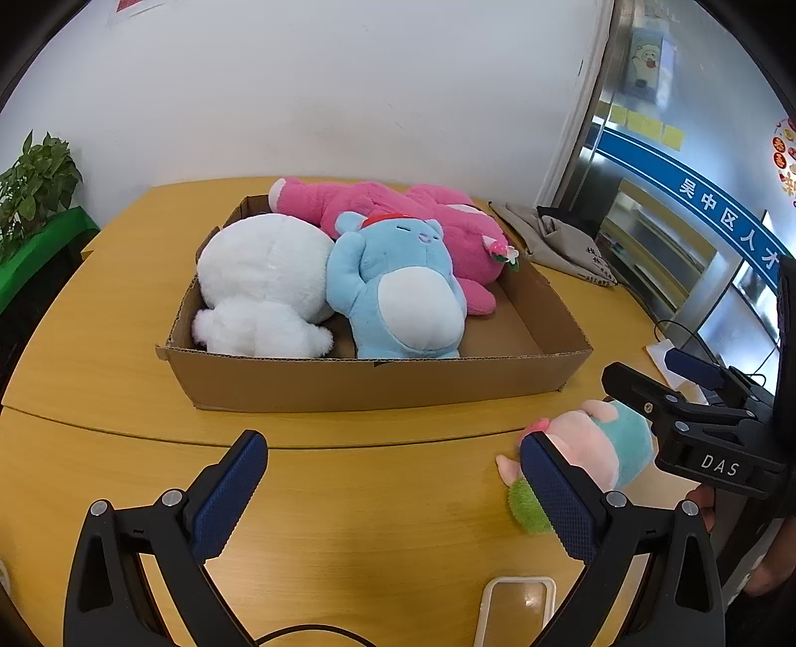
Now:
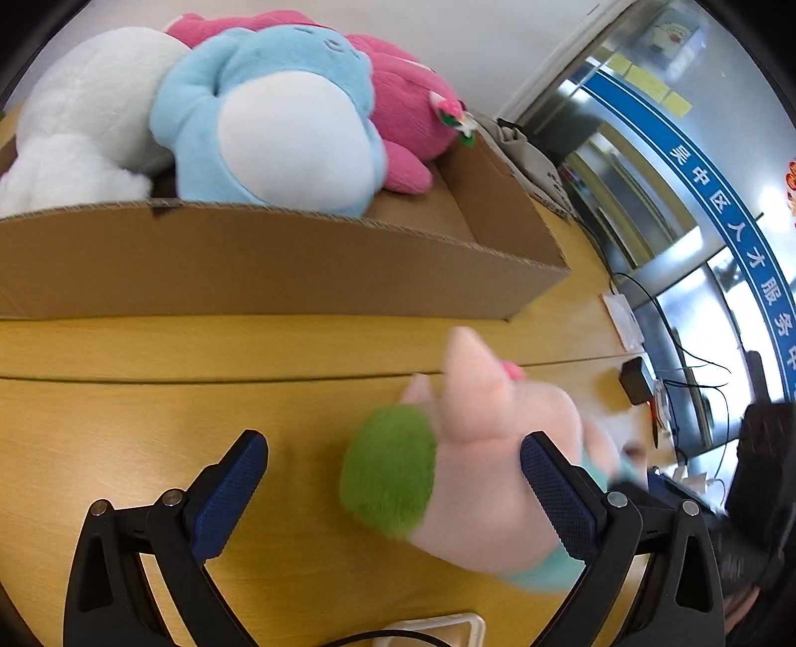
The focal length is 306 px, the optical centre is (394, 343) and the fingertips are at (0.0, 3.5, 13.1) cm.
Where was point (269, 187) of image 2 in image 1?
[415, 341]
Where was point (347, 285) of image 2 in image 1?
[461, 388]
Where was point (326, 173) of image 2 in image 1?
[442, 330]
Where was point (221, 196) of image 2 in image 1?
[391, 348]
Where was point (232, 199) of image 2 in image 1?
[396, 349]
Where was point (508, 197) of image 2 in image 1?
[549, 303]
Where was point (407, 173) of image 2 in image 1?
[479, 302]
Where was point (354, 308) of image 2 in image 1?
[464, 399]
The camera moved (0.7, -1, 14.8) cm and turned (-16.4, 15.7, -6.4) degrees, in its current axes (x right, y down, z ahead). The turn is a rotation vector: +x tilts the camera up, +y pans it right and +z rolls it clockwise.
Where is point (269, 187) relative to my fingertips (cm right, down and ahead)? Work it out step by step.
Same point in image 1: (415, 341)
Lens distortion: too large to triangulate
Estimated depth ≈ 12.5 cm
Right of the camera ≈ -6.0 cm
Down from the camera ≈ -7.5 cm
Offset = (right, down, depth) - fingertips = (-6.0, -7.5, 12.5) - (0.0, 3.5, 13.1) = (-6.0, -11.0, -0.6) cm
Between the fingers? no
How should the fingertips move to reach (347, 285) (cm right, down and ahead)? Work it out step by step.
Same point in image 1: (461, 388)
Lens distortion: too large to triangulate
Estimated depth ≈ 16.1 cm
Right of the camera = (x - centre x) × depth / focal length = (347 - 394) × 16.1 / 306 = -2.5 cm
Down from the camera = (y - centre y) × depth / focal length = (285 - 343) × 16.1 / 306 = -3.1 cm
Offset = (right, down, depth) - fingertips = (-2.5, -3.1, 16.1) - (0.0, 3.5, 13.1) = (-2.5, -6.6, 3.0) cm
Between the fingers? no
